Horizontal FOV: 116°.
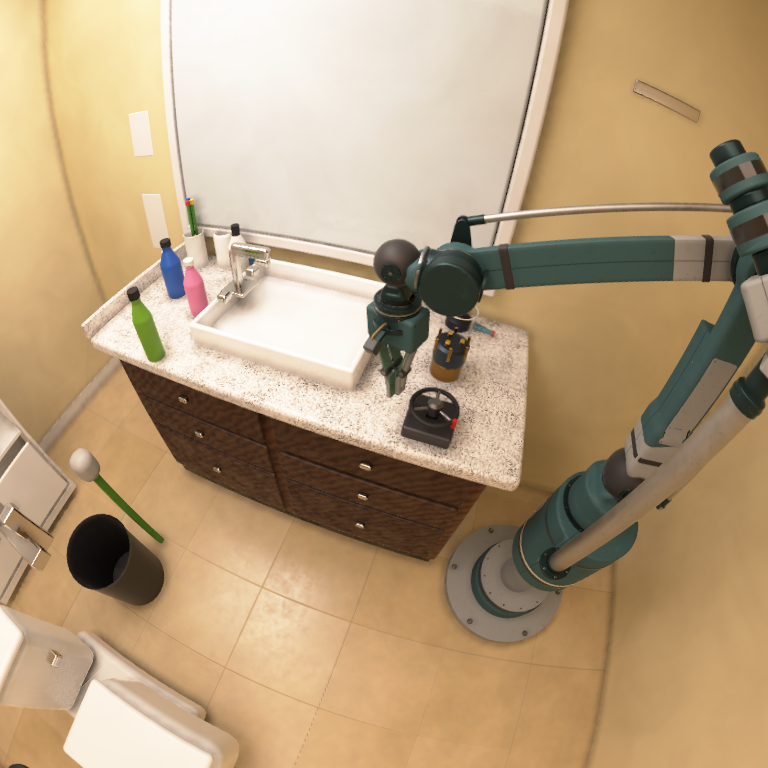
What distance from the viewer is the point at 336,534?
159.7 centimetres

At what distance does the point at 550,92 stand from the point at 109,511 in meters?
2.38

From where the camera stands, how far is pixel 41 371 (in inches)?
59.39

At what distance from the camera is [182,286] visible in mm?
1170

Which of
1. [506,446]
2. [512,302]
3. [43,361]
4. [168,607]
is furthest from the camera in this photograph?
[43,361]

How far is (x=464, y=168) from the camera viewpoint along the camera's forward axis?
886mm

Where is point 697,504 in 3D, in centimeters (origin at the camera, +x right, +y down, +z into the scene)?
(123.5, 47.5, 108.3)

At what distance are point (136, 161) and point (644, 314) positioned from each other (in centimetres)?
199.8

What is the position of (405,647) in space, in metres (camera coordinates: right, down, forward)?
(0.087, 1.062, 1.275)

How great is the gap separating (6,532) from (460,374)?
1.39 m

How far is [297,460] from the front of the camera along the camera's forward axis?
113.6cm

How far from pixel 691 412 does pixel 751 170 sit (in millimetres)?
481

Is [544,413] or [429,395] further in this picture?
[544,413]

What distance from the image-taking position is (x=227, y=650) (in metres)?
1.18

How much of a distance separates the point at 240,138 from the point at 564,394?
57.94 inches

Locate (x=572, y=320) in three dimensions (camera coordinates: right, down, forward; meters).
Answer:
(0.623, -0.210, 1.138)

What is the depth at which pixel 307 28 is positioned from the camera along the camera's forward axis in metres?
0.69

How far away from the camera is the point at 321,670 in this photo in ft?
3.87

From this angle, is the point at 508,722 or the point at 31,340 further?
the point at 31,340

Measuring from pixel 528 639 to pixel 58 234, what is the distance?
9.895 feet

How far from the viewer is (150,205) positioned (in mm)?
1289

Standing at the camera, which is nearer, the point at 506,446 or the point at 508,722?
the point at 506,446

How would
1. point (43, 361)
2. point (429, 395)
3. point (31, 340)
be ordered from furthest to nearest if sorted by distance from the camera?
point (43, 361), point (31, 340), point (429, 395)
